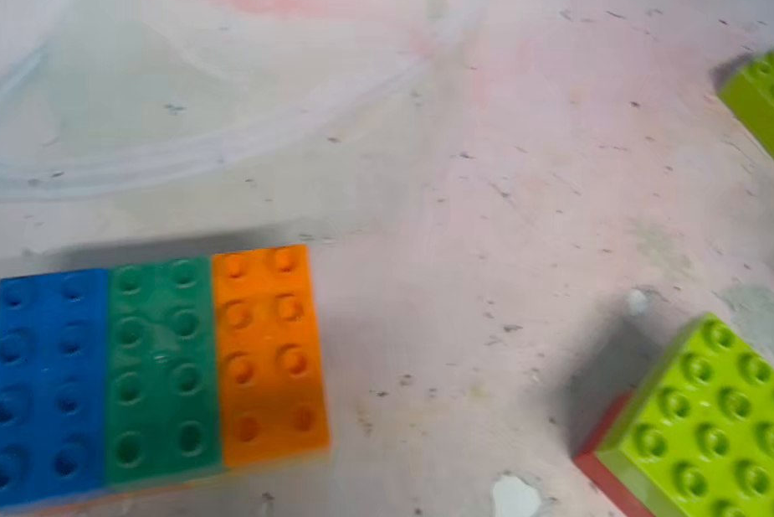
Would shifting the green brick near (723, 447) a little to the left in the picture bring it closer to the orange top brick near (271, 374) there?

yes

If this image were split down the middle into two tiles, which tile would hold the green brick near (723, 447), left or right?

right

